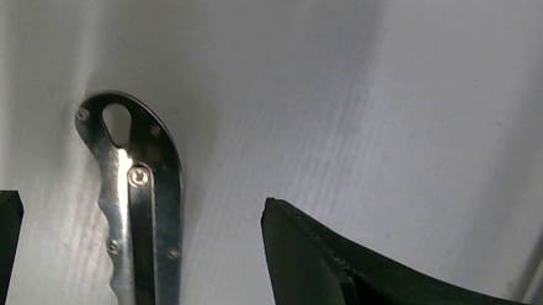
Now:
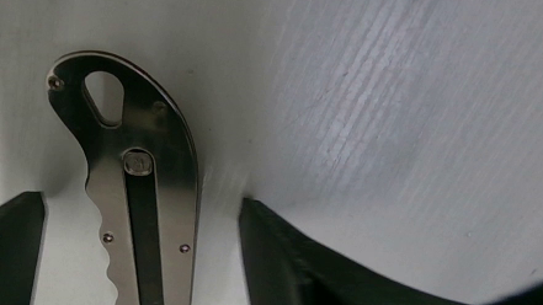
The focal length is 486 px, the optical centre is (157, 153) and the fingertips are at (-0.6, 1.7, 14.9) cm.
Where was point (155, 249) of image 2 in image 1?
[149, 258]
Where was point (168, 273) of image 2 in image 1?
[159, 283]
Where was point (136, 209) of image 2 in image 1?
[135, 219]
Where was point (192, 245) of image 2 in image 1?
[179, 255]
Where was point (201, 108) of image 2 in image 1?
[184, 136]
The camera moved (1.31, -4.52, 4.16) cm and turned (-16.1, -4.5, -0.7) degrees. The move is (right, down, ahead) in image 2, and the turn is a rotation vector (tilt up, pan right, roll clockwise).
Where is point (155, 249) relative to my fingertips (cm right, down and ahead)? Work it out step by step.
Match in image 1: (149, 258)
Lens distortion: small
Corrected for the turn = (149, 258) rotated by (16.1, 4.5, 0.7) degrees = (187, 120)
Disparity in y = 120 - 249 = -129 px
Pixels from centre = 120 - 153 = -33 px
Depth = (focal length * move down - pixels from centre * move ahead) / disparity = (486 * (-4.52) - (-33) * 4.16) / (-129) = (-2196.72 - (-137.28)) / (-129) = -2059.44 / (-129) = 16.0 cm
Right of the camera = (x - centre x) * depth / focal length = (155 - 157) * 16.0 / 486 = -0.1 cm
Down from the camera = (y - centre y) * depth / focal length = (249 - 153) * 16.0 / 486 = 3.2 cm
From the fingertips = (right, down, depth) - fingertips = (-0.1, 3.2, 16.0) - (-0.6, 1.7, 14.9) = (0.5, 1.5, 1.1) cm
Would the fingertips close on that exact spot? maybe
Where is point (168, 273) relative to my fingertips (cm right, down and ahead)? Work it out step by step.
Match in image 1: (159, 283)
Lens distortion: small
Corrected for the turn = (159, 283) rotated by (16.1, 4.5, 0.7) degrees = (196, 144)
Disparity in y = 144 - 273 = -129 px
Pixels from centre = 144 - 153 = -9 px
Depth = (focal length * move down - pixels from centre * move ahead) / disparity = (486 * (-4.52) - (-9) * 4.16) / (-129) = (-2196.72 - (-37.44)) / (-129) = -2159.28 / (-129) = 16.7 cm
Right of the camera = (x - centre x) * depth / focal length = (168 - 157) * 16.7 / 486 = 0.4 cm
Down from the camera = (y - centre y) * depth / focal length = (273 - 153) * 16.7 / 486 = 4.1 cm
From the fingertips = (right, down, depth) - fingertips = (0.4, 4.1, 16.7) - (-0.6, 1.7, 14.9) = (1.0, 2.4, 1.8) cm
Would the fingertips close on that exact spot? no
